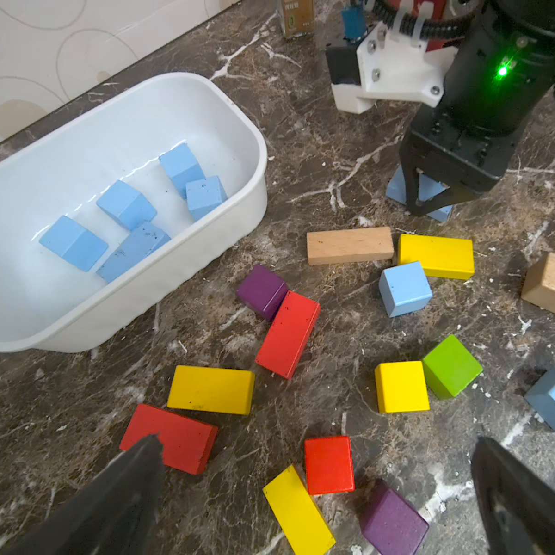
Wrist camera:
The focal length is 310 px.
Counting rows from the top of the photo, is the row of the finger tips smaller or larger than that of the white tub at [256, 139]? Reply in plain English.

The row number is larger for the finger tips.

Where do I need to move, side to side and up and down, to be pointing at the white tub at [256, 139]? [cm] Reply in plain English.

5.0 cm to the left and 6.6 cm up in the end effector's frame.

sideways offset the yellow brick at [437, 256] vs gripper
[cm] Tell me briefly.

Around 10.1 cm to the right.

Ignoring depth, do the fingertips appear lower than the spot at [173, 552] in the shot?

No.

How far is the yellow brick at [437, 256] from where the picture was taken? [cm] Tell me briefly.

Depth: 26.3 cm.

